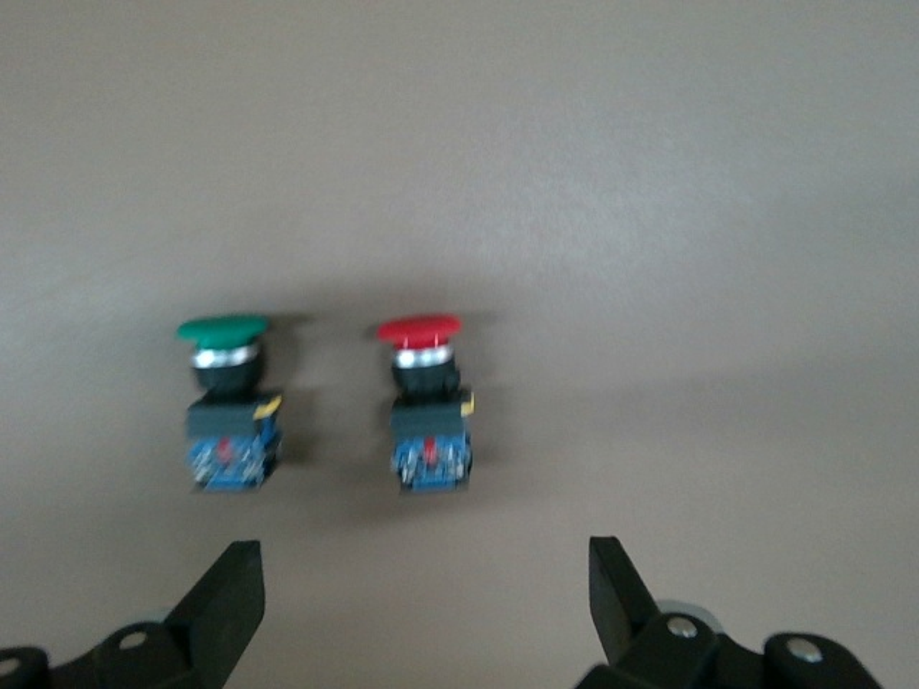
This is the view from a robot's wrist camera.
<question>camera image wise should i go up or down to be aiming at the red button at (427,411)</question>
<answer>Up.</answer>
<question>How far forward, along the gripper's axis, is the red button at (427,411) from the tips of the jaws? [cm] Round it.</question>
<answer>9 centimetres.</answer>
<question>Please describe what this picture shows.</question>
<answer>Two push-button switches, one with a green cap and one with a red cap, lie on a plain greyish surface in front of the black fingers of a gripper.</answer>
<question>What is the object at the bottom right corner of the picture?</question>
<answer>It is a black gripper finger with metal screws.</answer>
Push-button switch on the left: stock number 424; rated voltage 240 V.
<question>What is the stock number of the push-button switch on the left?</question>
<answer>Stock number 424.</answer>
